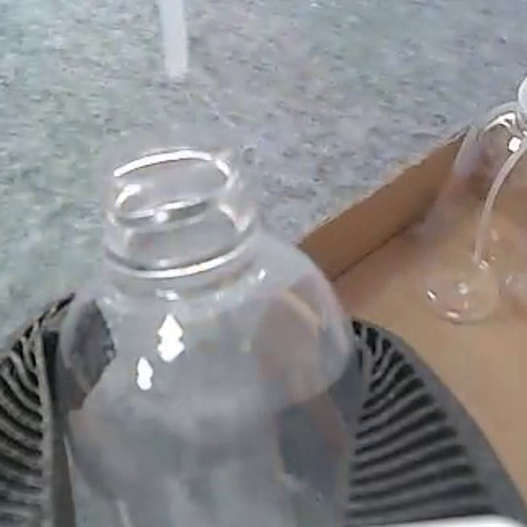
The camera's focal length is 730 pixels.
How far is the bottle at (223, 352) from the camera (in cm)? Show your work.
Physical size ≈ 4.5 cm
Edges: (59, 352), (354, 352)
Size in pixels = 354 − 59 = 295 px
Distance = focal length × physical size / size in pixels = 730 × 4.5 / 295 = 11.1 cm
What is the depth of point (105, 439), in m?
0.108
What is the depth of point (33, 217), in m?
0.337
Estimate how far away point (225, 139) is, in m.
0.386
